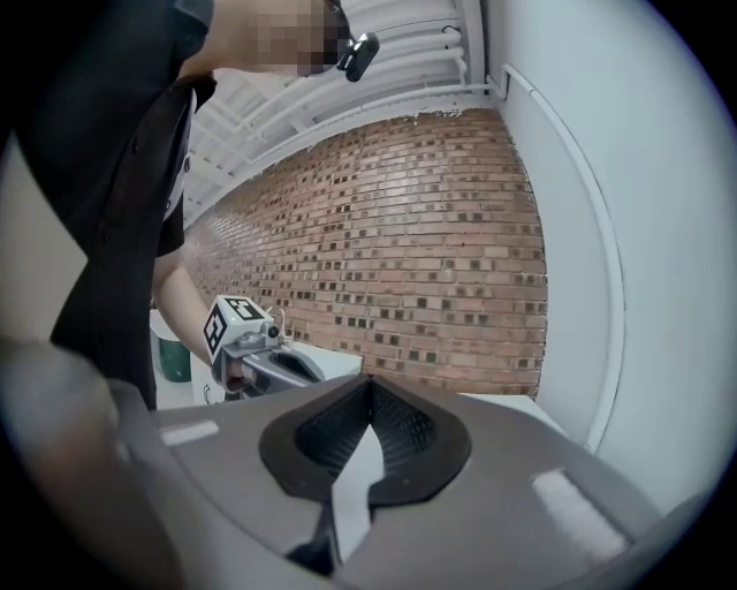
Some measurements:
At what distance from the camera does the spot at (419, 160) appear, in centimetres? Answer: 86.6 cm
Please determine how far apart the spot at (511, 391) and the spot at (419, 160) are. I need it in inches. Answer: 50.3 in
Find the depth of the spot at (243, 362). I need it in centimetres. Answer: 15.1 cm
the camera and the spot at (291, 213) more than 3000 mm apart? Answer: no
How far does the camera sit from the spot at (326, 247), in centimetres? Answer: 101.2 cm
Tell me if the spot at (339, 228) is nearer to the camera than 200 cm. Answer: yes
